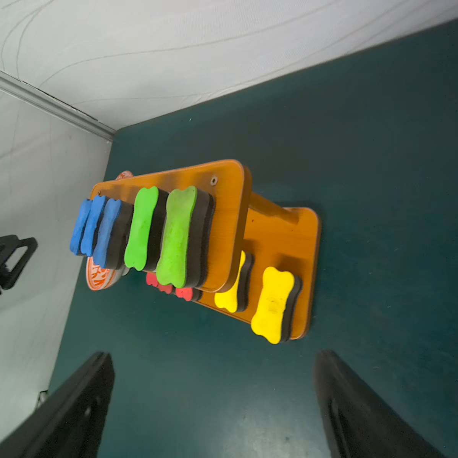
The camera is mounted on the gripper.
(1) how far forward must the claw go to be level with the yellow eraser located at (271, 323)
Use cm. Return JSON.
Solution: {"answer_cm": 13.7}
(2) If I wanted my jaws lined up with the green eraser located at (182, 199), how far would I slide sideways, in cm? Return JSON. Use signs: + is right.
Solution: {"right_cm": -2.3}
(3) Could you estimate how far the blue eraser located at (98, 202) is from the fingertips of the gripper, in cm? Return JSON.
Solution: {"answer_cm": 27.1}
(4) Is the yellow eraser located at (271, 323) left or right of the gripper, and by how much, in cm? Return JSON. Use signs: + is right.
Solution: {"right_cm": 6.5}
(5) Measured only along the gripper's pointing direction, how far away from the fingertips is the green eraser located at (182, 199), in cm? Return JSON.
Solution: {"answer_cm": 12.9}
